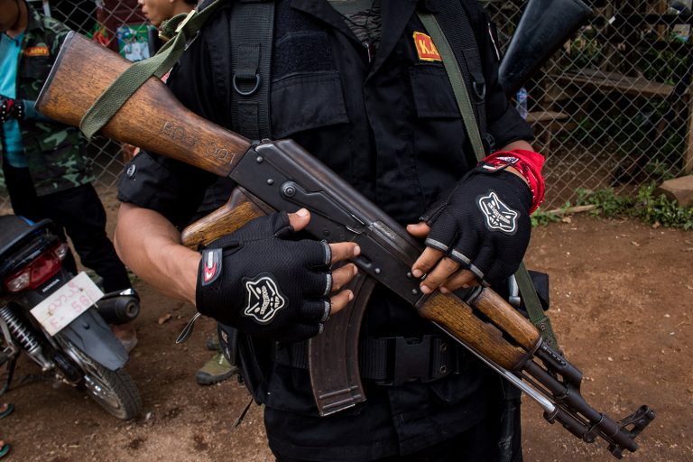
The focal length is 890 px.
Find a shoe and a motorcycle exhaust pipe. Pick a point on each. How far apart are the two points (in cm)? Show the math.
Shoe: pixel (215, 370), depth ≈ 241.5 cm
Motorcycle exhaust pipe: pixel (119, 307), depth ≈ 222.3 cm
Difference in the image plane ≈ 28.1 cm
Depth difference = 241.5 − 222.3 = 19.2 cm
Total distance = √(difference in the image plane² + depth difference²) = √(28.1² + 19.2²) = 34.0 cm
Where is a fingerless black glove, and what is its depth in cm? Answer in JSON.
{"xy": [266, 281], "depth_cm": 103.6}
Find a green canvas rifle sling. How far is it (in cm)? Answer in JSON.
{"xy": [475, 132], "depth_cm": 123.8}
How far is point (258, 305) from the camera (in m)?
1.036
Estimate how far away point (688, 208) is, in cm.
335.7
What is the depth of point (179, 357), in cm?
256.4
